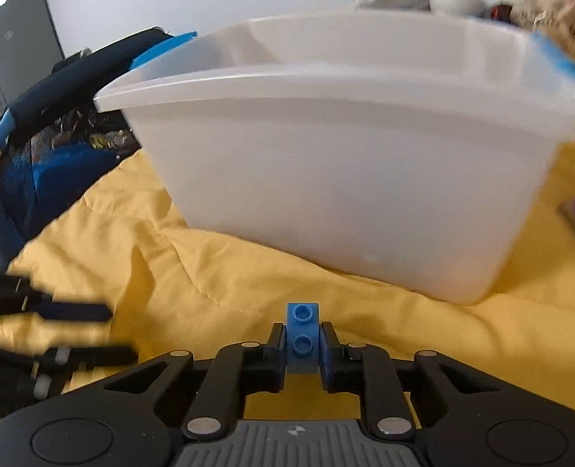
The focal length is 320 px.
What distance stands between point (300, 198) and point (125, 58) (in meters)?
0.51

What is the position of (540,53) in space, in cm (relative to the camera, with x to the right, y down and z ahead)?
(12.9, -9.9, 11.1)

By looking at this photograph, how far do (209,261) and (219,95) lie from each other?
114 millimetres

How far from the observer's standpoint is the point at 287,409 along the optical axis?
13.7 centimetres

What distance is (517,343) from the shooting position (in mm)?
131

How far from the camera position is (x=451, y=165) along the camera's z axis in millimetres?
111

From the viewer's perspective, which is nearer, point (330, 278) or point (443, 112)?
point (443, 112)

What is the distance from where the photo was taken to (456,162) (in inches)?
4.29

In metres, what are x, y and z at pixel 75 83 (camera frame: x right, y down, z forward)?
(-0.325, -0.236, 0.382)

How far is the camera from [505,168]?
9.9cm

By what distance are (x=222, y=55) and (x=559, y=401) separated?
331 millimetres

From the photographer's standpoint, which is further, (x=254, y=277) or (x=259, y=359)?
(x=254, y=277)

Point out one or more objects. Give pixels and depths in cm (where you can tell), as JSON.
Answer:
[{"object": "dark stroller", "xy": [45, 137]}, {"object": "white plastic bin", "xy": [349, 159], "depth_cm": 13.3}, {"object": "small blue studded brick", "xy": [303, 337], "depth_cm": 11.5}]

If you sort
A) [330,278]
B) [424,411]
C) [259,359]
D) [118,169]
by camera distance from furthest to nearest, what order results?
[118,169]
[330,278]
[259,359]
[424,411]

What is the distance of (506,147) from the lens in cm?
9.3

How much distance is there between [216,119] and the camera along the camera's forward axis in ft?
0.49

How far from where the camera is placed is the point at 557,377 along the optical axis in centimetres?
11.1

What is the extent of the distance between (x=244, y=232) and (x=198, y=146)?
6.8 centimetres
